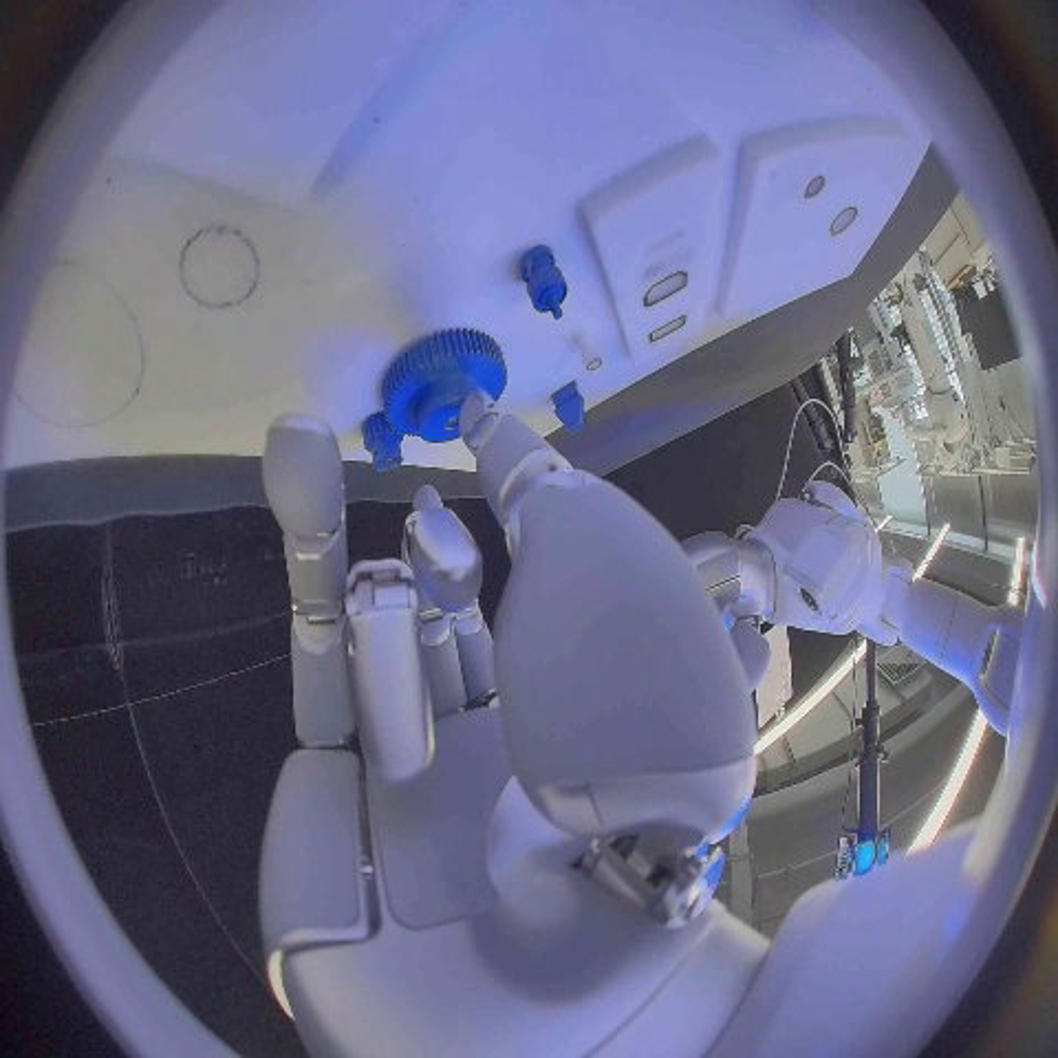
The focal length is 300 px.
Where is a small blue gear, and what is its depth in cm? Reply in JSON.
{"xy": [424, 391], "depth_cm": 11.9}
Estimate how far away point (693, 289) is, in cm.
12.0
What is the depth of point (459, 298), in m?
0.098
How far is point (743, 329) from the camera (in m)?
0.185
